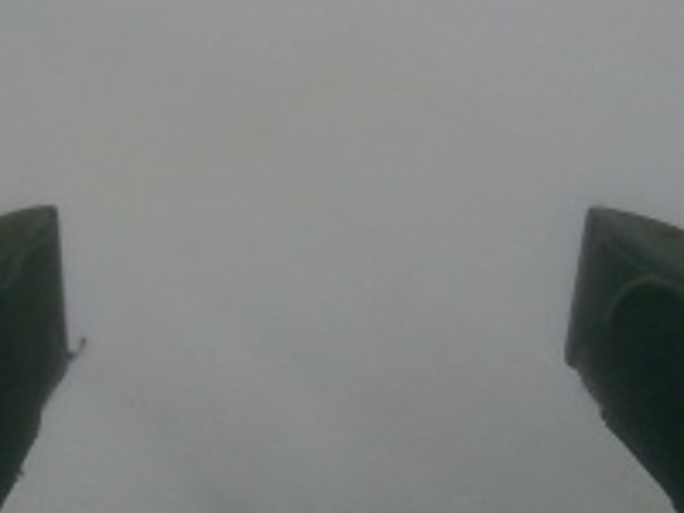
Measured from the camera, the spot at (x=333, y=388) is 18.2 centimeters away.
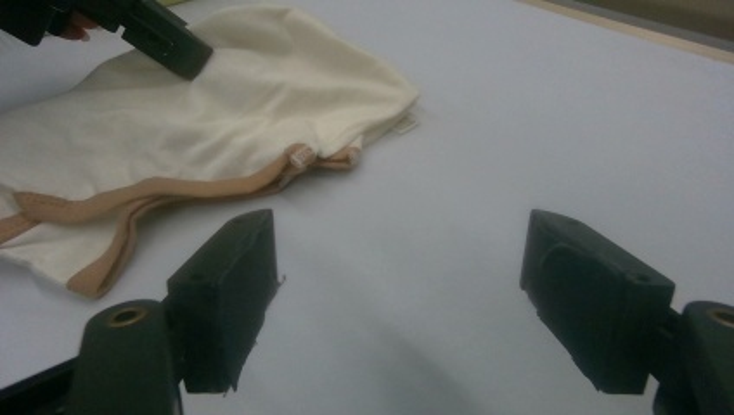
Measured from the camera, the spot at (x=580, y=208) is 19.6 centimeters away.
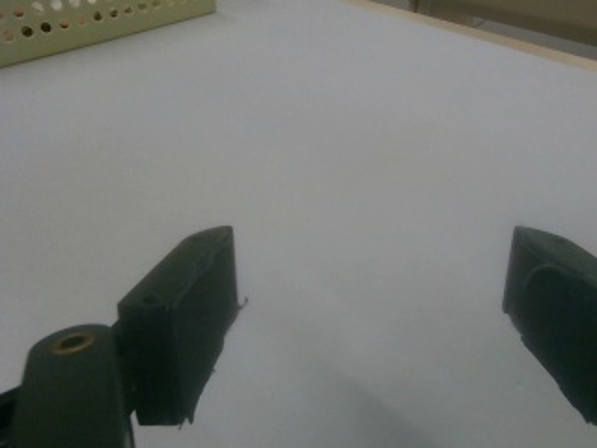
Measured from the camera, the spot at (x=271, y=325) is 16.6 centimeters away.
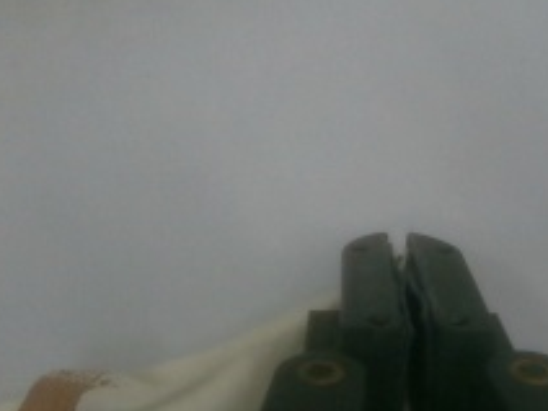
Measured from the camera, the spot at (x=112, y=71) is 13.6 centimeters away.
